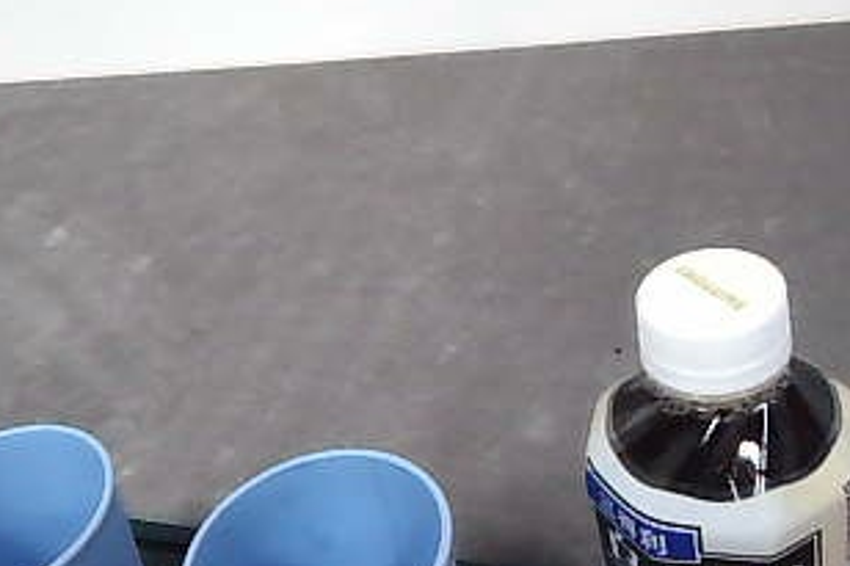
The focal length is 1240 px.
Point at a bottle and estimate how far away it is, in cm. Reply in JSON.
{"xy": [724, 459], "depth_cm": 26.0}
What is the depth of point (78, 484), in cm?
43.7
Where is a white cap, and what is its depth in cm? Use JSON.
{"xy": [713, 310], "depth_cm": 25.3}
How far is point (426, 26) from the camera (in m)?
0.798
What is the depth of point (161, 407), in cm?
60.3
